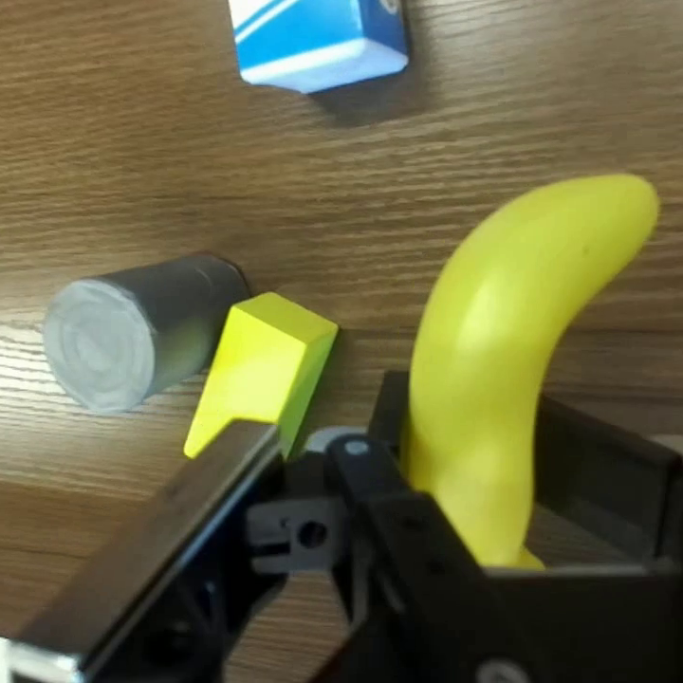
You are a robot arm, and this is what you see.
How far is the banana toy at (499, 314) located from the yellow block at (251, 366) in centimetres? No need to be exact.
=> 11 cm
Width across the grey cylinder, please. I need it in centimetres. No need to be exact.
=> 4 cm
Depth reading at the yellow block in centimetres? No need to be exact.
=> 24 cm
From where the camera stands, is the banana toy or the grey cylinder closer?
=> the banana toy
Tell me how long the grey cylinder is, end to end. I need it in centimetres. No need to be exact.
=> 6 cm
